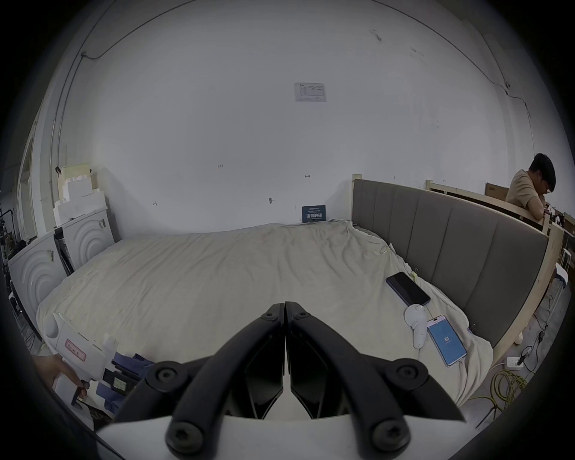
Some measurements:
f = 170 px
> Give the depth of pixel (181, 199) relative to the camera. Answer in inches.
44.8 inches.
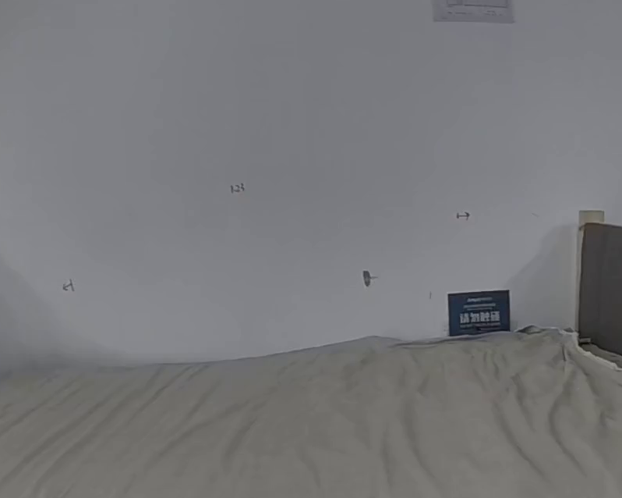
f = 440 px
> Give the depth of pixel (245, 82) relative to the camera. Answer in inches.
48.3 inches.
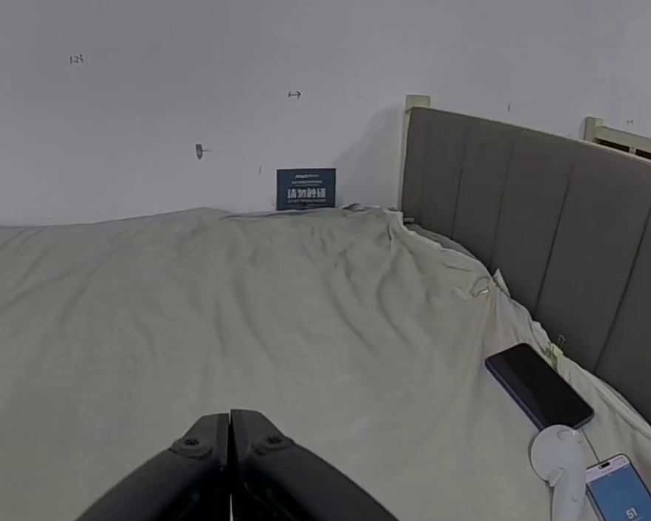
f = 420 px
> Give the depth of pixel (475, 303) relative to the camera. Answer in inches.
27.9 inches.
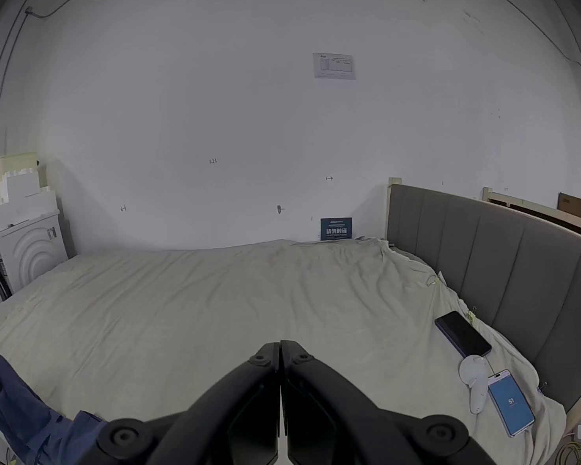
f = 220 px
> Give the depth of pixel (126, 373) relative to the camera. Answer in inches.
13.3 inches.
